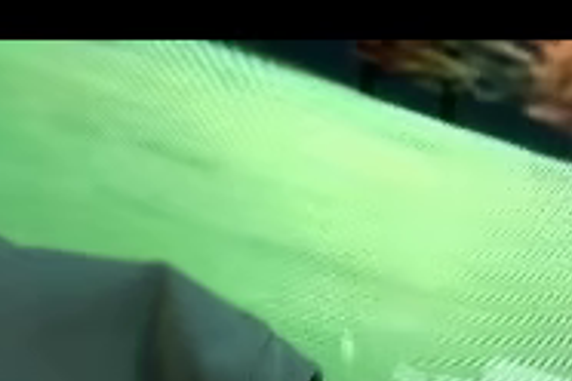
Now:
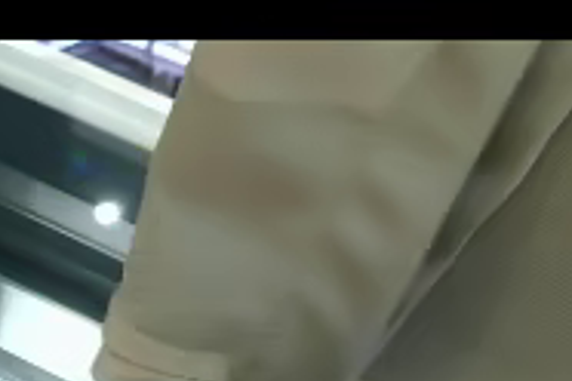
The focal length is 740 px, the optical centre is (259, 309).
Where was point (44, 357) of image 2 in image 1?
out of view
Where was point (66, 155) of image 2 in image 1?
out of view
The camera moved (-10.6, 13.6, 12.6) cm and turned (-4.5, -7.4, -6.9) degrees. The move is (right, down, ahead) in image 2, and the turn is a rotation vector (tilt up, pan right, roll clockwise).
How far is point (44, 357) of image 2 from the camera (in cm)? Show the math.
Same point in image 1: out of view, so can't triangulate
Depth ≈ 22.5 cm
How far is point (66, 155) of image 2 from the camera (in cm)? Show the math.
Same point in image 1: out of view, so can't triangulate
Depth ≈ 19.2 cm
